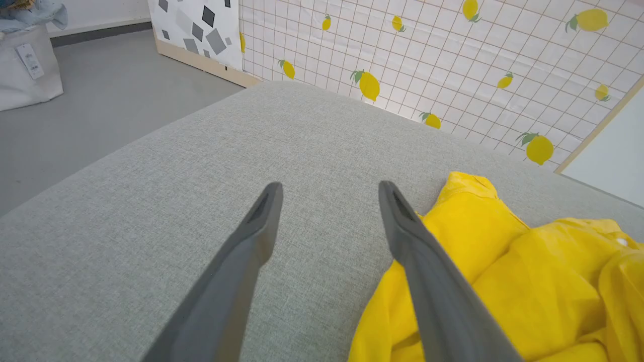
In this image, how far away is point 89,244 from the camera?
0.170 m

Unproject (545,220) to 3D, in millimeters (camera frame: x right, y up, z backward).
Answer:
(236, -52, -250)

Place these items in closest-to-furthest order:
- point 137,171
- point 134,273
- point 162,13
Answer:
point 134,273 < point 137,171 < point 162,13

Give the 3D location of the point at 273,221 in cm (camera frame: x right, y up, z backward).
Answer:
(-1.8, -1.9, -9.3)

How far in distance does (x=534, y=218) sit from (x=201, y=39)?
1.288 metres

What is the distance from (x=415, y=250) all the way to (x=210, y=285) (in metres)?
0.059

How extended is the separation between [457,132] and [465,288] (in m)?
0.914

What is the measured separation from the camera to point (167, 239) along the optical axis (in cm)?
17.8

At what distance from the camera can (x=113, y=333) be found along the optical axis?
0.439ft

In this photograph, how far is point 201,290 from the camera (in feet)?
0.199

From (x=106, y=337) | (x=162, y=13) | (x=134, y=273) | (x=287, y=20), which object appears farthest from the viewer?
(x=162, y=13)

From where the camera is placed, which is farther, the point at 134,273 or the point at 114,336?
the point at 134,273

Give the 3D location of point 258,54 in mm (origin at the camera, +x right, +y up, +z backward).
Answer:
(-255, 481, -998)

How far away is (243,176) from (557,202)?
35.9 centimetres

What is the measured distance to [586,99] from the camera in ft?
2.117

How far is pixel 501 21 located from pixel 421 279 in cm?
85.3

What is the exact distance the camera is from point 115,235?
0.177m

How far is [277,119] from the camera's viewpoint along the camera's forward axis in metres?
0.323

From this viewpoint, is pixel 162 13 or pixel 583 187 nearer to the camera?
pixel 583 187

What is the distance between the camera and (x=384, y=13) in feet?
2.432

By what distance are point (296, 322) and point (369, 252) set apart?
0.073 metres

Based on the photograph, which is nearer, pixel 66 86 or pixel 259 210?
pixel 259 210

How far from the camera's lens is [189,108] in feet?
3.056
